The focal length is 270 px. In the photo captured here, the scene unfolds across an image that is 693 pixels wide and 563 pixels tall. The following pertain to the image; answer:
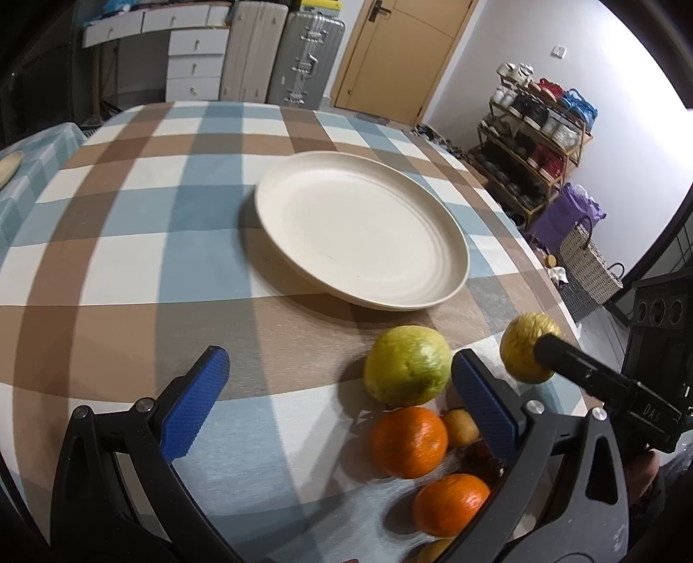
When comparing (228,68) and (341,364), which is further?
(228,68)

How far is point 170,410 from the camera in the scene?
0.064m

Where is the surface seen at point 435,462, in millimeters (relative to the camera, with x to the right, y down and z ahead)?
(58, 116, 125)

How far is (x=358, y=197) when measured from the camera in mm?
313

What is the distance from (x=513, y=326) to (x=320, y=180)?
0.850ft

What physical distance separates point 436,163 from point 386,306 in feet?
1.497

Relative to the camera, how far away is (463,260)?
269mm

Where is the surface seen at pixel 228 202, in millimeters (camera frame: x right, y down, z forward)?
(-116, -72, 253)

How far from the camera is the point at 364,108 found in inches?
103.16

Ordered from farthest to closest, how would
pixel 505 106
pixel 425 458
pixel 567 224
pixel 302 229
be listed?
pixel 505 106, pixel 567 224, pixel 302 229, pixel 425 458

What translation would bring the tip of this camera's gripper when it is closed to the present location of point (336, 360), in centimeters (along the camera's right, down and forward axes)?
(-0.3, 2.9, 5.5)

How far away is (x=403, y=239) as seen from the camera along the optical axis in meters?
0.291

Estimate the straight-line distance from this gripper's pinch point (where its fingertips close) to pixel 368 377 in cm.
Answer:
4.8

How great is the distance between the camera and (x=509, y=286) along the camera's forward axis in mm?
320

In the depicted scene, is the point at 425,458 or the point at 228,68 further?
the point at 228,68

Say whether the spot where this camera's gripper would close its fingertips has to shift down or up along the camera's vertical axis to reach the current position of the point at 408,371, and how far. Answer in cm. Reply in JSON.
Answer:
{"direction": "down", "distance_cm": 2.4}

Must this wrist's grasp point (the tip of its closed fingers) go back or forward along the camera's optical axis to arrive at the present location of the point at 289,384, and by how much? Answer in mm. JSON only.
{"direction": "forward", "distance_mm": 33}

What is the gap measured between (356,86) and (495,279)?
9.457 ft

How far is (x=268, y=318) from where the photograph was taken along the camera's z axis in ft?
0.621

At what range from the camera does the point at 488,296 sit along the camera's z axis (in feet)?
0.951

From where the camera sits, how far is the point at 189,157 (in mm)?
284

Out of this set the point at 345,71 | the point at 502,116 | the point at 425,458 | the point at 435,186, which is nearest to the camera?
the point at 425,458

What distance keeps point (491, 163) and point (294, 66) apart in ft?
5.325

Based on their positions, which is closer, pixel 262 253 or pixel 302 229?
pixel 262 253

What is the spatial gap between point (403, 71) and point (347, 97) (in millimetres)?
743

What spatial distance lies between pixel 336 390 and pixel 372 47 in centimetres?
304.7

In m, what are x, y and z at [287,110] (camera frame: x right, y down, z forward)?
(-0.111, -0.339, 0.477)
